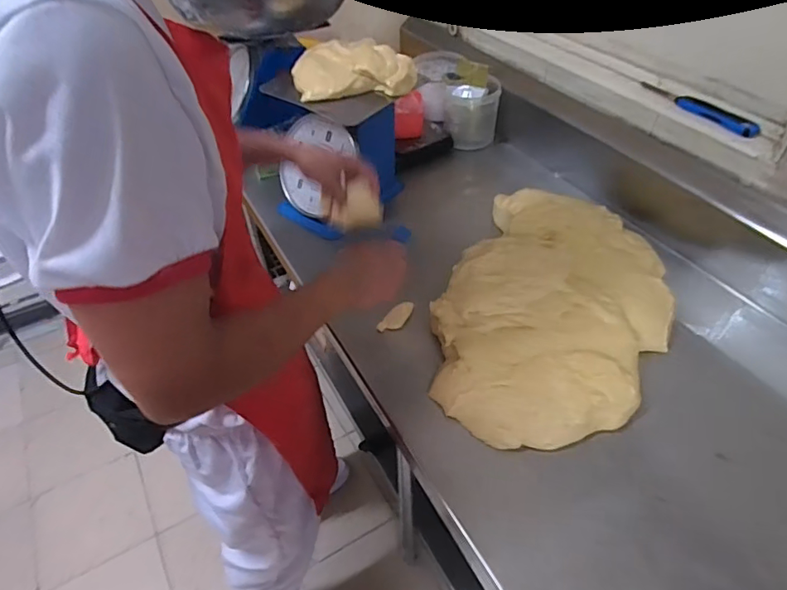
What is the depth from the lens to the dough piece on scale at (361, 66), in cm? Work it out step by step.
Opposite edges: (290, 73), (415, 66)
Real span across the line of sight: about 23.2 cm
Span in the image = sqrt((415 - 290)^2 + (73 - 66)^2) = 125 px
Focal length: about 520 px
Distance from the camera = focal length * real span / span in the image = 520 * 23.2 / 125 = 96.5 cm
